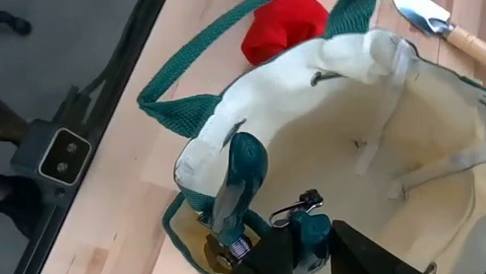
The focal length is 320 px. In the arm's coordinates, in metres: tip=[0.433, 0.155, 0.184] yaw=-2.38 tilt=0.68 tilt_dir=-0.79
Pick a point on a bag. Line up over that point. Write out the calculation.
Bag: pixel (382, 131)
Going straight down, the gripper lands at: (315, 231)
Gap right in the picture ≈ 0.071 m
Gap up in the picture ≈ 0.106 m
Picture right, in the arm's axes = (cos(yaw), sin(yaw)) = (cos(-2.38), sin(-2.38)) = (-0.724, -0.690)
Picture up, in the arm's axes = (-sin(yaw), cos(yaw)) = (0.690, -0.724)
Move = gap right × picture right + gap up × picture up = 0.071 × (-0.724, -0.690) + 0.106 × (0.690, -0.724) = (0.022, -0.126) m
New position = tip + move = (0.433, 0.155) + (0.022, -0.126) = (0.455, 0.029) m
Distance to move = √(0.022² + (-0.126)²) = 0.128 m
Lined up already (within 0.02 m)? 0.128 ≥ 0.02, so no
